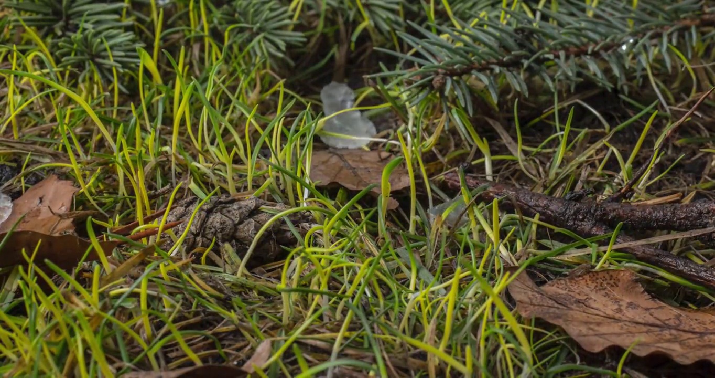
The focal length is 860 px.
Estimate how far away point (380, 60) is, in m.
0.479
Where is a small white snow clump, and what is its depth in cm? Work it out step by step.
Position in the image: (344, 119)
Opposite edges: (329, 84), (357, 147)
Span in the image = √((357 - 329)² + (147 - 84)²) = 69 px
True span ≈ 3.6 cm
Distance from the camera = focal length × true span / span in the image = 860 × 3.6 / 69 = 44.9 cm
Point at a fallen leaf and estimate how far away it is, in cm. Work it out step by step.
Position in the image: (356, 170)
Opposite edges: (310, 163), (409, 179)
Span in the image = √((409 - 310)² + (179 - 163)²) = 100 px
True span ≈ 4.7 cm
Distance from the camera = focal length × true span / span in the image = 860 × 4.7 / 100 = 40.4 cm
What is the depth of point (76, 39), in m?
0.428
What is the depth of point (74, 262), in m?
0.333
